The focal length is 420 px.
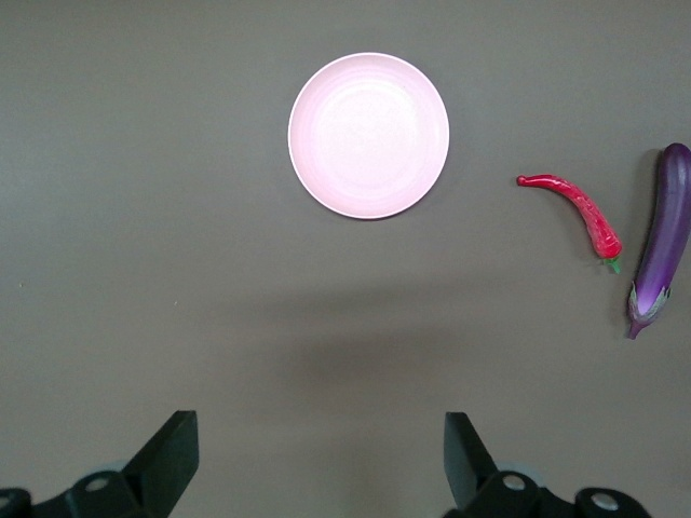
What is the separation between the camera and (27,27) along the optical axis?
526 millimetres

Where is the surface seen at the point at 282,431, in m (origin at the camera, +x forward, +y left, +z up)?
(0.598, 0.095, -0.240)

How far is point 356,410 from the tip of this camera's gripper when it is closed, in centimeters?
44.8

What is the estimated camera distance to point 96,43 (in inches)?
20.70

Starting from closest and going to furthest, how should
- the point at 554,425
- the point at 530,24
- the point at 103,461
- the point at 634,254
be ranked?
the point at 530,24 < the point at 634,254 < the point at 554,425 < the point at 103,461

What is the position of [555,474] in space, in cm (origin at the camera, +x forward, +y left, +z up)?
(58.8, -29.3, -29.9)

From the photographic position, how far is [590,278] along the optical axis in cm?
54.9

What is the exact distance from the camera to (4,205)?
1.853 feet

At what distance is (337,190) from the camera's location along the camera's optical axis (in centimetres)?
53.1

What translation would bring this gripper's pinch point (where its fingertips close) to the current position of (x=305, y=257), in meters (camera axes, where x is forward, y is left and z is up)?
(0.393, 0.048, 0.071)

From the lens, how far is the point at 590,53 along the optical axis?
0.504 metres

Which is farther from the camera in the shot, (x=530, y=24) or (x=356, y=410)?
(x=356, y=410)

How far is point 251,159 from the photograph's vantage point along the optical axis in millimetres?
541

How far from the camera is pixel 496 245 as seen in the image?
21.49 inches

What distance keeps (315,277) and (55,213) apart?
14.37 inches

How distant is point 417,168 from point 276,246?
20.8 centimetres

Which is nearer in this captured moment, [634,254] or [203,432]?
[634,254]

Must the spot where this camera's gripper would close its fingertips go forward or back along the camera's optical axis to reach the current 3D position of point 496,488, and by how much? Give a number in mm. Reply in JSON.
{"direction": "back", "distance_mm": 62}

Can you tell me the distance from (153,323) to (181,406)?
5.01 inches

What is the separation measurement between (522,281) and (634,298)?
140 mm

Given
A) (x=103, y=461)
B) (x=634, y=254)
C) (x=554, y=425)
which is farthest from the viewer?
(x=103, y=461)

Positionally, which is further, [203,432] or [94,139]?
[203,432]

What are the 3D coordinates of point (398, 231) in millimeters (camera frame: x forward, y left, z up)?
(547, -65, 42)

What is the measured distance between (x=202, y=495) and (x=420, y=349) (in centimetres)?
39.5

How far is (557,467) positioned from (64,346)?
0.723 metres

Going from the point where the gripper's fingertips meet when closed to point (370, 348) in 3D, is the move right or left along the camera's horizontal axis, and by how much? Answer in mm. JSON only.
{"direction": "right", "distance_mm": 40}

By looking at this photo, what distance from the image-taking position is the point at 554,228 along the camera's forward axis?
1.772ft
